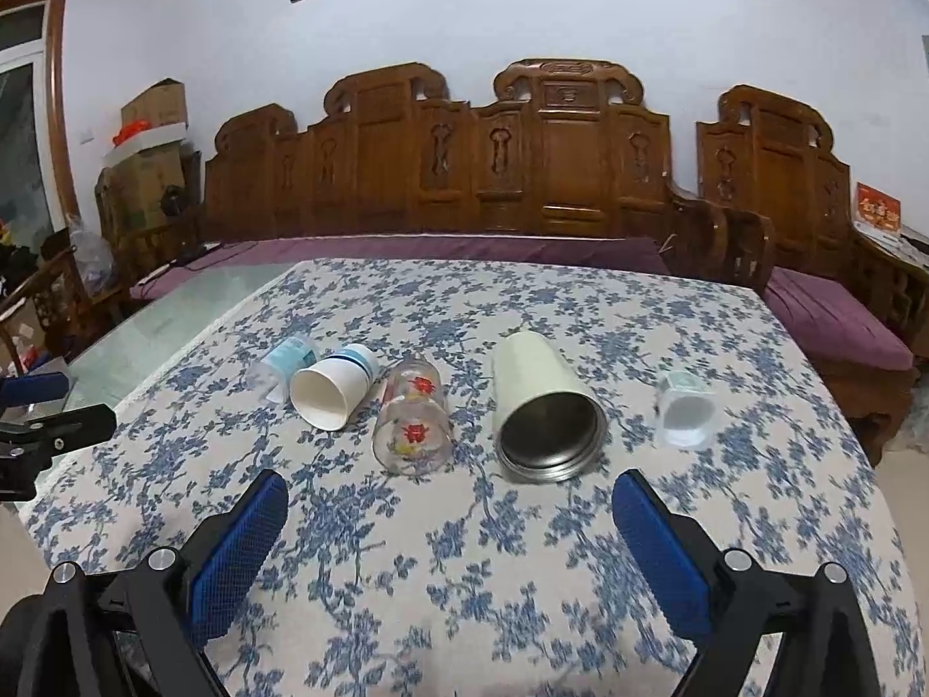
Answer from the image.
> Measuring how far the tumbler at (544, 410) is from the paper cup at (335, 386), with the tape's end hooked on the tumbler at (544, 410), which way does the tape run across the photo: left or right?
Left.
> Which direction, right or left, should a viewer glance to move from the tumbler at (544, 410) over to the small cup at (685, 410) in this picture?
Right.
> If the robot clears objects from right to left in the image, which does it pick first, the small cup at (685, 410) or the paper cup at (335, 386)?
The small cup.
